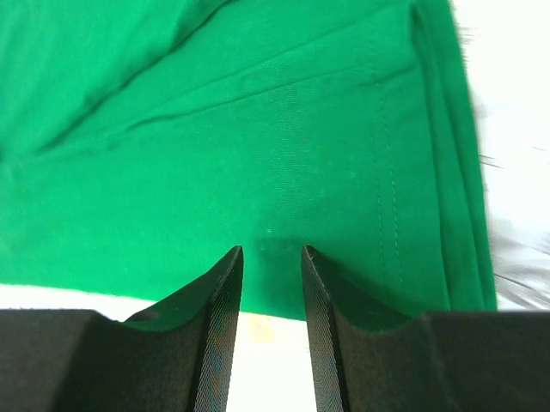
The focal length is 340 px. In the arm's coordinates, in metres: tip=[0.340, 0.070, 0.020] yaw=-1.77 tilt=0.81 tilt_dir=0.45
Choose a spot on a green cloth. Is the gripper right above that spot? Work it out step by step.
Green cloth: at (176, 132)
Where the gripper would land: (284, 246)
Gap right in the image: about -0.067 m
Gap up in the image: about 0.051 m
Image right, in the arm's axes = (cos(yaw), sin(yaw)) = (cos(-1.77), sin(-1.77)) = (-0.198, -0.980)
Image up, in the arm's axes = (-sin(yaw), cos(yaw)) = (0.980, -0.198)
Move = gap right * image right + gap up * image up = -0.067 * (-0.198, -0.980) + 0.051 * (0.980, -0.198) = (0.063, 0.056) m
Target = tip + move = (0.340, 0.070) + (0.063, 0.056) = (0.403, 0.126) m
Length of the move = sqrt(0.063^2 + 0.056^2) = 0.084 m
Lined up (within 0.02 m)? 0.084 >= 0.02, so no
